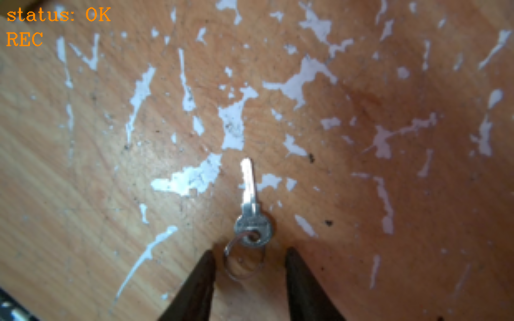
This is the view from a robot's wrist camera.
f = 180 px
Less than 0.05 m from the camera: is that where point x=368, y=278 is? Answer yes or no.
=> no
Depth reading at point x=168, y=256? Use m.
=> 0.098
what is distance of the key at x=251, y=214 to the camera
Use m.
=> 0.096
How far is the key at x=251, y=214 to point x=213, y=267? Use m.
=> 0.030
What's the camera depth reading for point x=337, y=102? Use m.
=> 0.093
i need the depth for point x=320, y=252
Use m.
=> 0.099
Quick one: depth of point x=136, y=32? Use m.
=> 0.089
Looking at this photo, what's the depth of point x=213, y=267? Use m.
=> 0.088
